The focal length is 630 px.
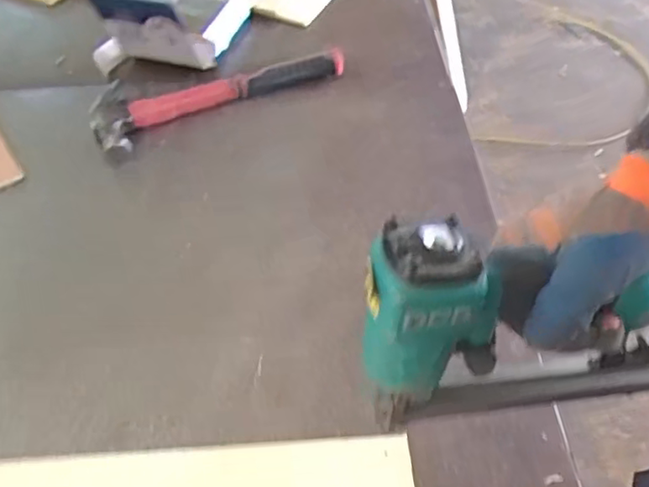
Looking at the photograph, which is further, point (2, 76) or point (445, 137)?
point (2, 76)

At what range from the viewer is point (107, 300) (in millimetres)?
594

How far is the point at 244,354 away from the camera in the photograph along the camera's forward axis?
55.9 centimetres

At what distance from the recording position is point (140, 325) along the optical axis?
0.58m

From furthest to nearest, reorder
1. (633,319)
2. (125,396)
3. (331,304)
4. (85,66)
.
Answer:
(85,66) > (331,304) > (125,396) > (633,319)

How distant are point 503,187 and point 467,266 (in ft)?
5.01

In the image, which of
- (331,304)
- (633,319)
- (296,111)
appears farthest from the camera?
(296,111)

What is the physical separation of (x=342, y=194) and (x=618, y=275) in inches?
15.27

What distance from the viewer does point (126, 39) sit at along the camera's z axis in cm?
81.1

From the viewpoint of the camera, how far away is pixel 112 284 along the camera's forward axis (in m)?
0.60

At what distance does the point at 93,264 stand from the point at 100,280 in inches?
0.94

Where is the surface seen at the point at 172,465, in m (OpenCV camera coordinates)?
(-0.114, 0.167, 0.472)

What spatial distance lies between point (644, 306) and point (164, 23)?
24.90 inches

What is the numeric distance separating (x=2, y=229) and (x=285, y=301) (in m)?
0.31

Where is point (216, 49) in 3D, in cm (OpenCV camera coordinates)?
(-14.8, -26.6, 85.6)

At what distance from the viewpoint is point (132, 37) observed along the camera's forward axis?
808 millimetres

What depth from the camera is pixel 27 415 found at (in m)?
0.52

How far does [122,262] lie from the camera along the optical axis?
623 millimetres

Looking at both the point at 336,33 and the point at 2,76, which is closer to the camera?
the point at 336,33

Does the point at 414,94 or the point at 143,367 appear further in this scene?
the point at 414,94

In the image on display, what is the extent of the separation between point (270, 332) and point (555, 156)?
4.946ft

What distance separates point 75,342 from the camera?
1.840 ft

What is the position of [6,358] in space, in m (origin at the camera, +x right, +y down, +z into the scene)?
(-0.277, 0.101, 0.548)
